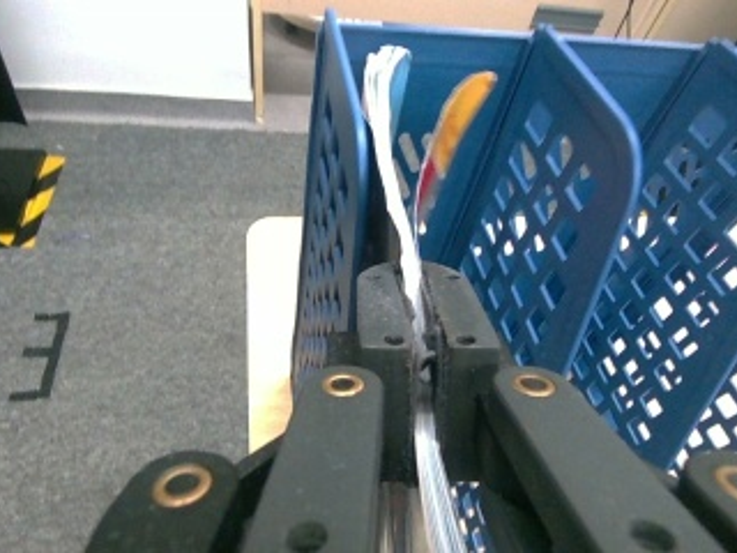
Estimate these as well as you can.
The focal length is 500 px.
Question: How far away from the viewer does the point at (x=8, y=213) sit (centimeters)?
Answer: approximately 120.4cm

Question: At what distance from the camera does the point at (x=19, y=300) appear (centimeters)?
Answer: approximately 107.5cm

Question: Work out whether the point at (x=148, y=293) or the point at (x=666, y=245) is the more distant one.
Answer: the point at (x=148, y=293)

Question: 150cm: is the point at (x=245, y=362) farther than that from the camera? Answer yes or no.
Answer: no

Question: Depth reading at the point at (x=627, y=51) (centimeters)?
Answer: approximately 21.2cm

